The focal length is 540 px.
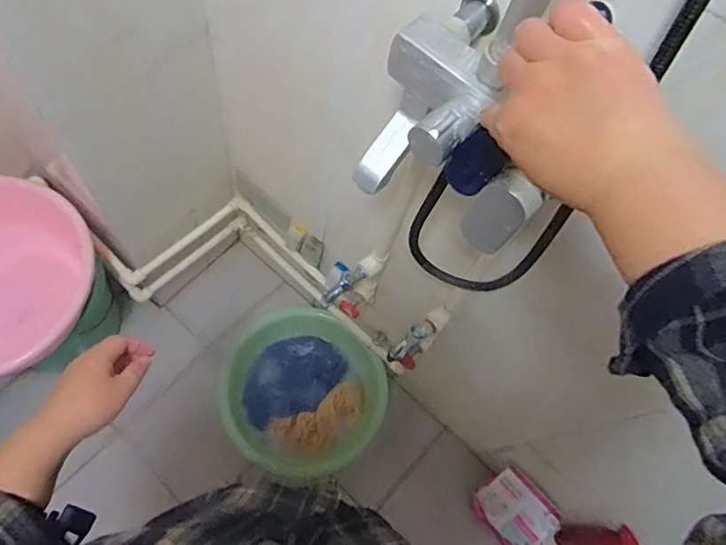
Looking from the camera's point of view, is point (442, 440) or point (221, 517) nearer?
point (221, 517)

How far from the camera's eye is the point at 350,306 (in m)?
1.159

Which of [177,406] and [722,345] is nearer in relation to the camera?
[722,345]

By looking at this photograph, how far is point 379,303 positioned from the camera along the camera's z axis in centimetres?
145.2

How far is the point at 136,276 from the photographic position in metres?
1.299

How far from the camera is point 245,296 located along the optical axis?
163.0 centimetres

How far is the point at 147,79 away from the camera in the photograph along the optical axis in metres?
0.934

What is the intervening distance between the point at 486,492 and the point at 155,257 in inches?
42.31

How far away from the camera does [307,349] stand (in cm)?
155.0

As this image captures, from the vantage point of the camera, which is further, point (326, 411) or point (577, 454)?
point (326, 411)

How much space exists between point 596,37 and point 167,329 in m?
1.515

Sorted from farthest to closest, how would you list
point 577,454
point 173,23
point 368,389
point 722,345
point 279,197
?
point 368,389
point 577,454
point 279,197
point 173,23
point 722,345

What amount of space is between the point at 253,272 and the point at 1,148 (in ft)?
2.348

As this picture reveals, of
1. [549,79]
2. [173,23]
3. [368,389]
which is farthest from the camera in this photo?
[368,389]

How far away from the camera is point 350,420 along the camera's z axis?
1.538m

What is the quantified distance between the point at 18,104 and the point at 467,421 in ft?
4.491

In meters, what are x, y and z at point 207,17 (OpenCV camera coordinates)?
(-0.268, -0.438, 0.921)

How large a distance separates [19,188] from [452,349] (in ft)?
3.890

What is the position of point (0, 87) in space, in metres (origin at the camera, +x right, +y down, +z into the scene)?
(-0.767, -0.392, 1.107)

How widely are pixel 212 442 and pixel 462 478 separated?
27.87 inches

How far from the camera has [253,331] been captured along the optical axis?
5.063 ft

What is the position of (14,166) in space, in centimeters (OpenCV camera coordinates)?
(-84.4, -25.6, 127.0)

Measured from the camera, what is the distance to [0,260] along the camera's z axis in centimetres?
121.9
